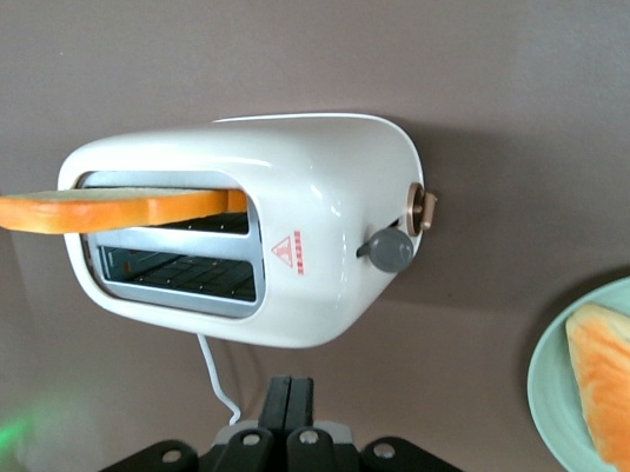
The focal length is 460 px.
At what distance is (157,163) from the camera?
0.265 metres

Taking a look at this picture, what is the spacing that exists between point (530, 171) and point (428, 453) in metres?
0.276

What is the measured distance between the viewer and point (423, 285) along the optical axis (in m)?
0.386

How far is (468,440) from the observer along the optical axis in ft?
1.331

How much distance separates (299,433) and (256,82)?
0.347 m

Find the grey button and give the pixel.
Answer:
(391, 250)

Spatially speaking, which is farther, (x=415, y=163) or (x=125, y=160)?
(x=415, y=163)

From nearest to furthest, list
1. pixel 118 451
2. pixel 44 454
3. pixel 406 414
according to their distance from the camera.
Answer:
pixel 406 414 < pixel 118 451 < pixel 44 454

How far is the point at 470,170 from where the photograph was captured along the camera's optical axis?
0.343 m

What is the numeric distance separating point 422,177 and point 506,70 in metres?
0.095

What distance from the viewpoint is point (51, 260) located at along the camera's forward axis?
60.4 centimetres

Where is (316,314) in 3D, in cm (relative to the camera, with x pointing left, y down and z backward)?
(-0.1, 4.3, -24.7)

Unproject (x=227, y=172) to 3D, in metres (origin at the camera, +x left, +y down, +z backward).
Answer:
(0.046, -0.034, -0.243)

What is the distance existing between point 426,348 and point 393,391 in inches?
2.33

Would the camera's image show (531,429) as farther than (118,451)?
No

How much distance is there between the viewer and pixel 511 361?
0.370 m

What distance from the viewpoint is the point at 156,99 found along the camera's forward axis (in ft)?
1.494

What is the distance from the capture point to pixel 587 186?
312 millimetres
